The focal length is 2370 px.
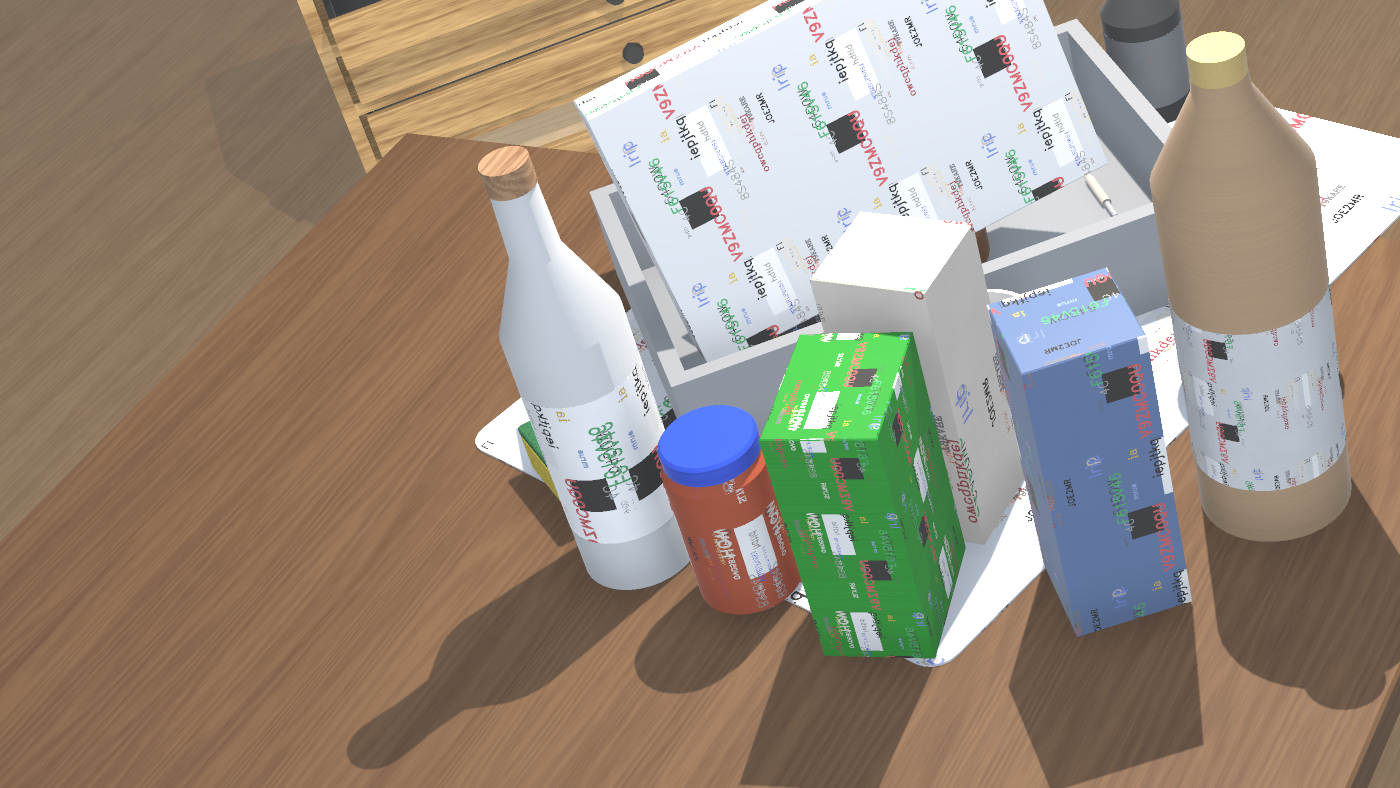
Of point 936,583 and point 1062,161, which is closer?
point 936,583

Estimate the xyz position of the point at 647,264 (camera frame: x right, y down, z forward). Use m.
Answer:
(-0.039, -0.096, 1.754)

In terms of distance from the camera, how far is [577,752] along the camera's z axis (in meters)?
1.389

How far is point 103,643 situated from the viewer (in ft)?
5.181

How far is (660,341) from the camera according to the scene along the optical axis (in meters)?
1.555

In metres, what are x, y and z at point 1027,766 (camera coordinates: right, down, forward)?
(0.179, 0.204, 1.294)

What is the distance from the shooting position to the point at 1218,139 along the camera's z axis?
1235 mm

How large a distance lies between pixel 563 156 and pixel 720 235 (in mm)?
428

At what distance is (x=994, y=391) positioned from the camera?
1.419 m

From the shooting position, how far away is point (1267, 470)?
4.419 feet

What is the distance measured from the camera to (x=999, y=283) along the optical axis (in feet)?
5.021

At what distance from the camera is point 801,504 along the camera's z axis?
1.320 m

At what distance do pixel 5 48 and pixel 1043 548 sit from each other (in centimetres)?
304.6

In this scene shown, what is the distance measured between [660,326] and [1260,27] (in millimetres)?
1758

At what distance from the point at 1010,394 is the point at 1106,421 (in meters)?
0.065

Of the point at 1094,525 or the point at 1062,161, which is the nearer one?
the point at 1094,525

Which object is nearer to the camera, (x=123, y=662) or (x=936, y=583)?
(x=936, y=583)

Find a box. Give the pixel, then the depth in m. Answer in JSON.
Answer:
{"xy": [830, 142], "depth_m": 1.516}
